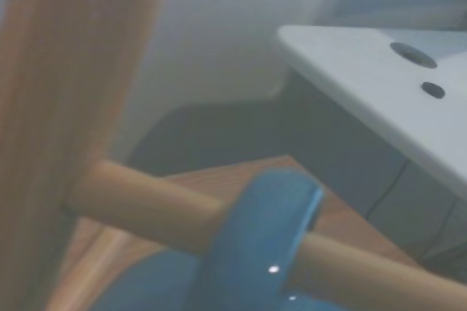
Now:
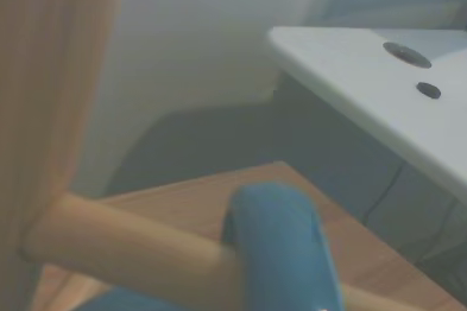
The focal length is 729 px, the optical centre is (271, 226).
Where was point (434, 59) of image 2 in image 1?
[440, 60]
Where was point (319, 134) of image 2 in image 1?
[325, 131]
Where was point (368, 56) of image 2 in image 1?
[375, 55]
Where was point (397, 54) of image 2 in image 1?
[404, 54]
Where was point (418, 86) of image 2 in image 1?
[423, 85]
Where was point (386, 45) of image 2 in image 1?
[393, 45]
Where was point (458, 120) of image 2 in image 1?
[460, 119]
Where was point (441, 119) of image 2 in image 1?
[444, 118]
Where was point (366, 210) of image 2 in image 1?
[370, 208]
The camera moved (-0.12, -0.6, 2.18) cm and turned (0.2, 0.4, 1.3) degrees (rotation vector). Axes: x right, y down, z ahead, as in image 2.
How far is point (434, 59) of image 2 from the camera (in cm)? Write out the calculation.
Match in image 1: (440, 60)
Lens distortion: small
With the camera's turn undone = (440, 60) rotated by (-0.2, -0.4, -1.3) degrees = (431, 59)
Parallax in x = 431 − 434 = -3 px, too small to triangulate
Depth ≈ 95.4 cm
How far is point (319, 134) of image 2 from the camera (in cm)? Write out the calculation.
Match in image 1: (325, 131)
Lens distortion: small
With the camera's turn undone = (325, 131) rotated by (-0.2, -0.4, -1.3) degrees = (318, 132)
Parallax in y = 132 − 134 = -2 px, too small to triangulate
Depth ≈ 119.4 cm
